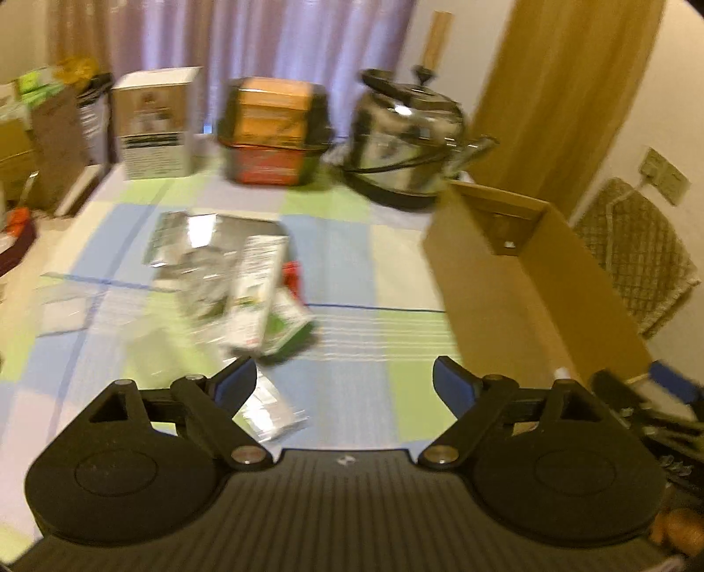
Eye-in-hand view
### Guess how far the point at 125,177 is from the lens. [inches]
19.0 in

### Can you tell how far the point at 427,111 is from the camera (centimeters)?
46.2 cm

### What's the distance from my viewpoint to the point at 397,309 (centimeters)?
41.8 cm

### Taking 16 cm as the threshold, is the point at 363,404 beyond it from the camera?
Yep

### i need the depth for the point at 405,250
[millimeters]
502 mm

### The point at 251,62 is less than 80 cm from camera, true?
Nope

